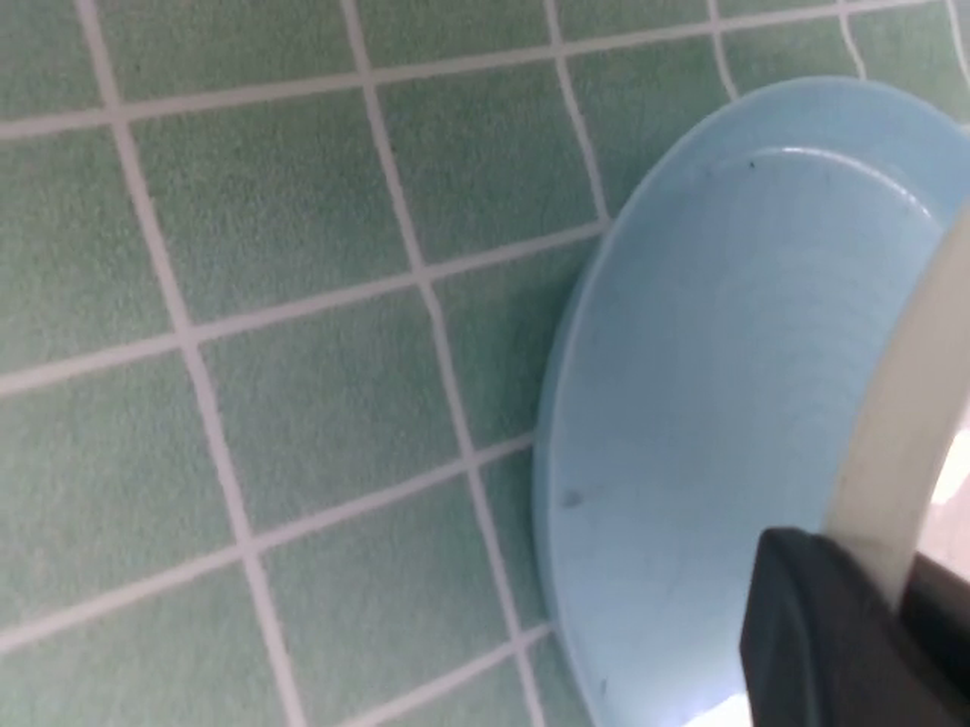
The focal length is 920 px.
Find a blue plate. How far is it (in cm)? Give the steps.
Location: (713, 411)
Edges: (576, 682), (846, 78)
Span in the image = sqrt((846 - 576)^2 + (682 - 78)^2) = 662 px
True span ≈ 14.0 cm
Distance from the camera = focal length * true span / span in the image = 920 * 14.0 / 662 = 19.5 cm
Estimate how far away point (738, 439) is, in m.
0.193
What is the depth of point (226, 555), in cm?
14.7
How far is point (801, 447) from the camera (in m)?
0.200
